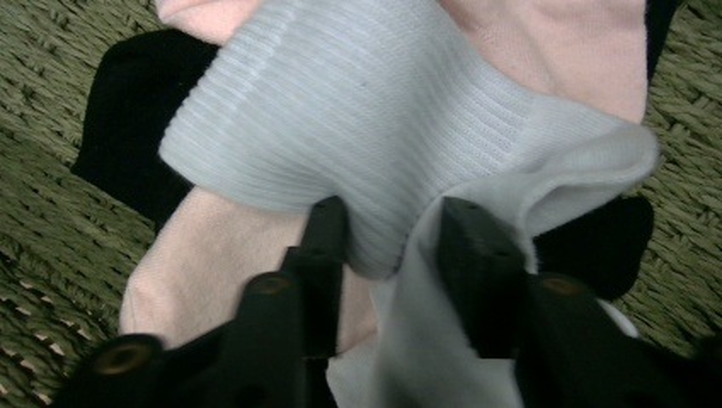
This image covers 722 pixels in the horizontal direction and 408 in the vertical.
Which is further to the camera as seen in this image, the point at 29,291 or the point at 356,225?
the point at 29,291

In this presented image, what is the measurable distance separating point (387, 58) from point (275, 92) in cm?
2.4

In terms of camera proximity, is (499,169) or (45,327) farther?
(45,327)

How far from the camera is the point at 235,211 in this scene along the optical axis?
0.088 meters

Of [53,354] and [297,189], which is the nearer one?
[297,189]

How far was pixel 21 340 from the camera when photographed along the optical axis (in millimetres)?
125

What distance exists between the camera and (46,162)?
0.480 feet

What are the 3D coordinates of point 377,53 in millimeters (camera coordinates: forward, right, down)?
(74, 3, -30)

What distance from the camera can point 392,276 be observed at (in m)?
0.096

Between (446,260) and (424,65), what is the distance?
0.139 ft

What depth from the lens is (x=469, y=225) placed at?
0.254 feet

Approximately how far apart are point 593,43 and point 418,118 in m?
0.067

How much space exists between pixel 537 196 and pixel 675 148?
0.074 m

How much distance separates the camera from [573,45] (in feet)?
0.349

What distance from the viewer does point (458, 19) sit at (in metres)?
0.087

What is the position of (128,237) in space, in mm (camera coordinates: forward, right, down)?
(147, -93, 13)

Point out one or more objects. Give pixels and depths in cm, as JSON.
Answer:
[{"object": "pink sock", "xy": [212, 255], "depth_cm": 9.1}, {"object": "white ribbed sock", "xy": [358, 119], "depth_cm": 7.6}, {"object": "black sock", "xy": [128, 109], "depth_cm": 12.8}]

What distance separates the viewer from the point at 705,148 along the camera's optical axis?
0.117 m
